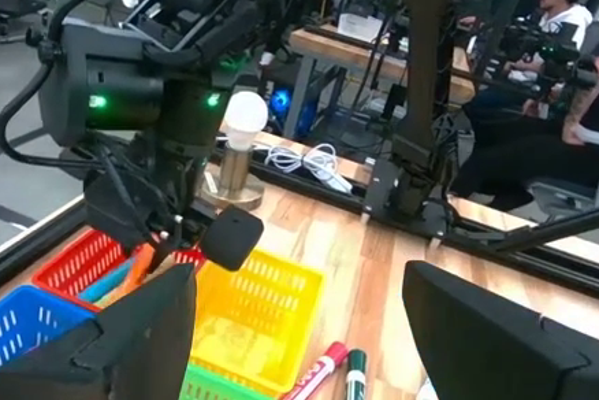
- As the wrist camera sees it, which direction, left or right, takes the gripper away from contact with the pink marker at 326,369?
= left
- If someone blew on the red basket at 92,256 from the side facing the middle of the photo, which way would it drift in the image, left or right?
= left
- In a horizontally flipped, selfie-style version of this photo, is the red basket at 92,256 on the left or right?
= right
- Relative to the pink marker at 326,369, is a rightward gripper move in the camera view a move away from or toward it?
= toward
